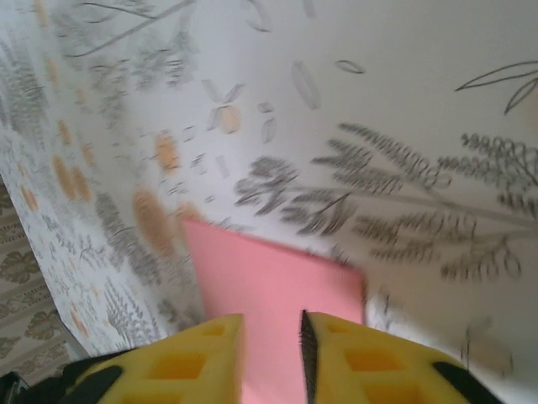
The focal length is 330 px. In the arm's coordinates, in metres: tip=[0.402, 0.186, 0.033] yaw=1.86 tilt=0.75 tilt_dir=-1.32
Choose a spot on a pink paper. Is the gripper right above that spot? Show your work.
Pink paper: pixel (261, 279)
Where the gripper would land: (322, 288)
Offset right in the picture ≈ -0.028 m
Offset up in the picture ≈ -0.010 m, ignoring height (the point only appears above the landing spot because of the viewpoint)
Picture right, in the arm's axes = (cos(yaw), sin(yaw)) = (cos(1.86), sin(1.86)) = (-0.285, 0.958)
Picture up, in the arm's axes = (-sin(yaw), cos(yaw)) = (-0.958, -0.285)
Move = offset right × picture right + offset up × picture up = -0.028 × (-0.285, 0.958) + (-0.010) × (-0.958, -0.285) = (0.018, -0.024) m
Target = tip + move = (0.402, 0.186) + (0.018, -0.024) = (0.420, 0.162) m
Distance to move = √(0.018² + (-0.024)²) = 0.030 m
Lined up (within 0.02 m)? 0.030 ≥ 0.02, so no
